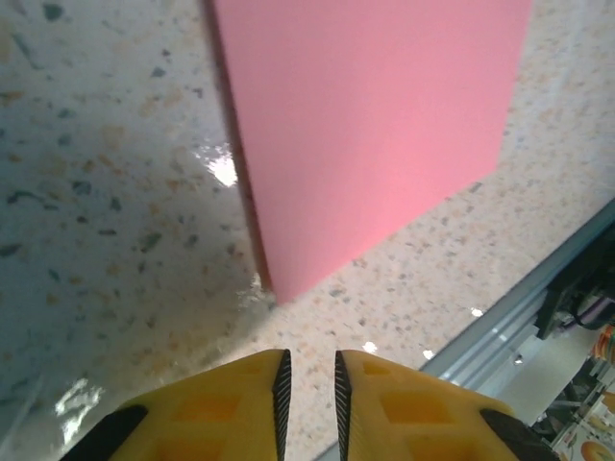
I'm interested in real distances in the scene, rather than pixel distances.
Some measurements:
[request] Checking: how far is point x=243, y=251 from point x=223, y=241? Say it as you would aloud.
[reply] six millimetres
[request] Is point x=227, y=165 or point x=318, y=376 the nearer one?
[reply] point x=227, y=165
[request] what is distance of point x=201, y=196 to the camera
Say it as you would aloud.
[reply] seventy-two millimetres
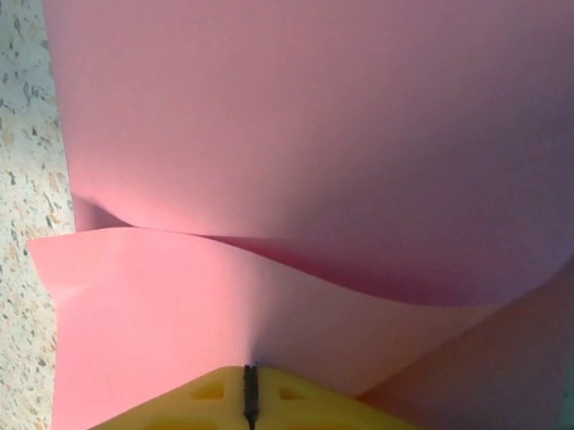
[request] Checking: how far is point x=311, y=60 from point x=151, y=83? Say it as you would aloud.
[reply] thirty-three millimetres
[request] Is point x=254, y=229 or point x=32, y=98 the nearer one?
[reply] point x=254, y=229
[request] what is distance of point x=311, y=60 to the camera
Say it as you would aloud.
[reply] seventy millimetres
